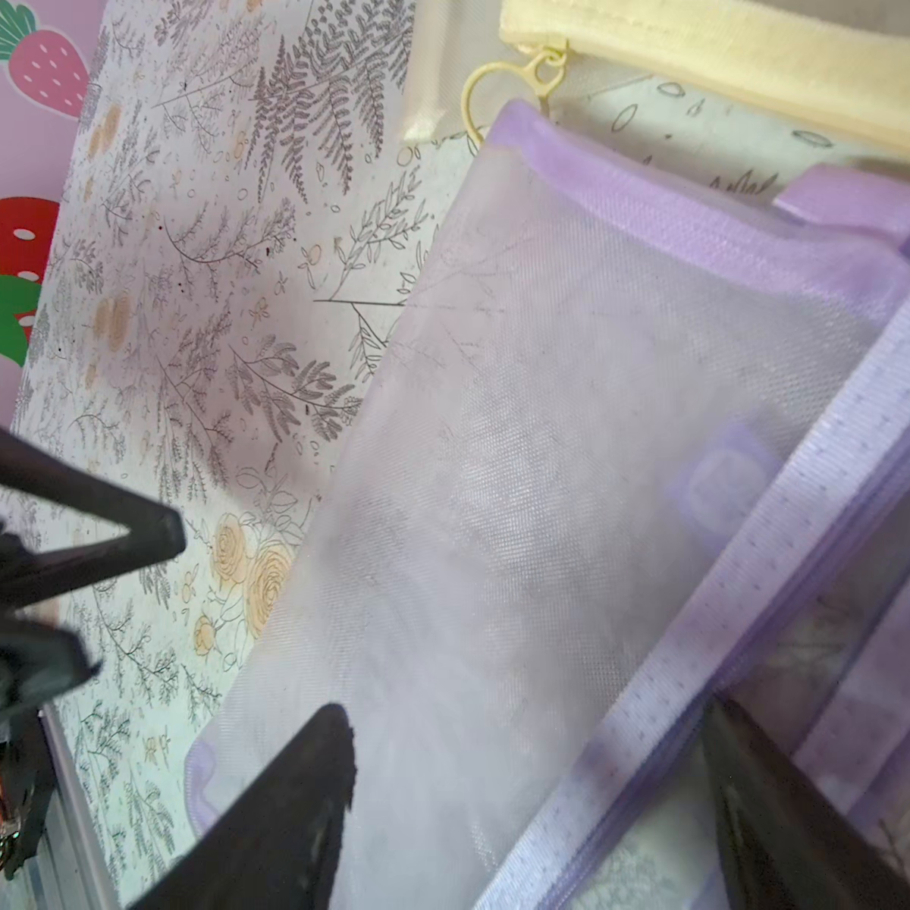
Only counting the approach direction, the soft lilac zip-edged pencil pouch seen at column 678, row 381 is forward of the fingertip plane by 0.04 metres.
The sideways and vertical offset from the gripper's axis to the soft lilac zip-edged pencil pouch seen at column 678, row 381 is 0.03 metres right and 0.05 metres up.
